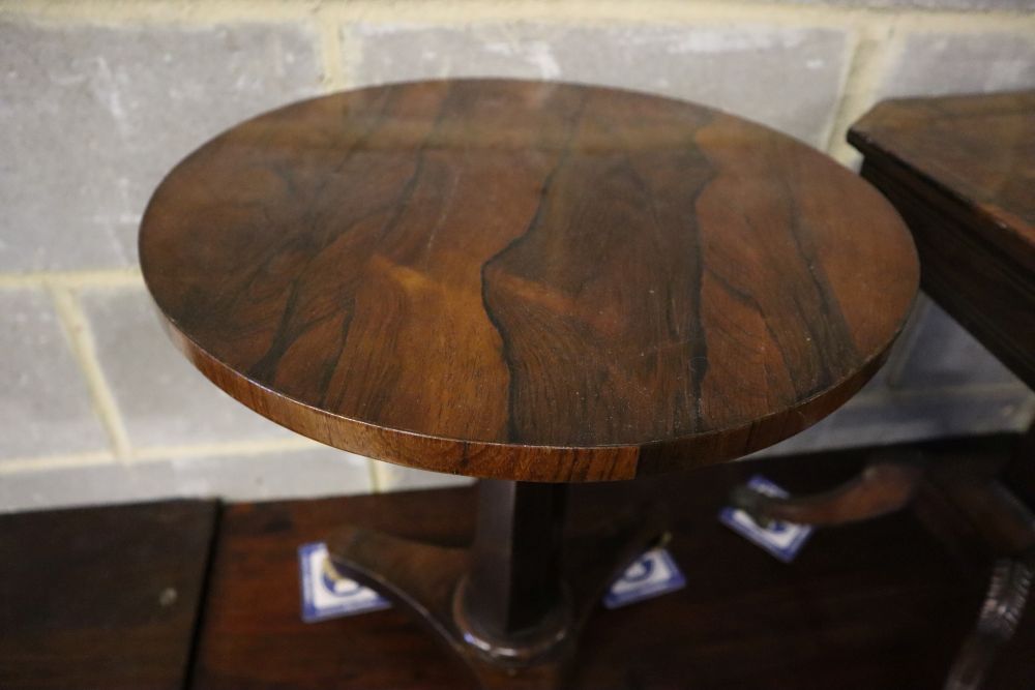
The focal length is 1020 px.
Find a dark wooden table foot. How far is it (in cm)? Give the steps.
Position in the image: (846, 498)
Opposite edges: (736, 506), (922, 477)
Size in pixels = √((922 - 736)² + (506 - 477)²) = 188 px
Actual size ≈ 18.0 cm
Distance from the camera = focal length · actual size / size in pixels = 1020 · 18.0 / 188 = 97.7 cm
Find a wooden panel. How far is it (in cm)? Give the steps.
Position in the image: (525, 279)
Opposite edges: (146, 255), (910, 298)
Size in pixels = √((910 - 146)² + (298 - 255)²) = 765 px
Actual size ≈ 45.3 cm
Distance from the camera = focal length · actual size / size in pixels = 1020 · 45.3 / 765 = 60.4 cm
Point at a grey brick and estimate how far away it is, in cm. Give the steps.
Position in the image: (630, 63)
Opposite edges: (345, 38), (837, 76)
Size in pixels = √((837 - 345)² + (76 - 38)²) = 493 px
Actual size ≈ 41.8 cm
Distance from the camera = focal length · actual size / size in pixels = 1020 · 41.8 / 493 = 86.5 cm
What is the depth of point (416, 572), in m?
0.899
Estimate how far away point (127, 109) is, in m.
0.817
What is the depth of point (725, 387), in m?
0.544
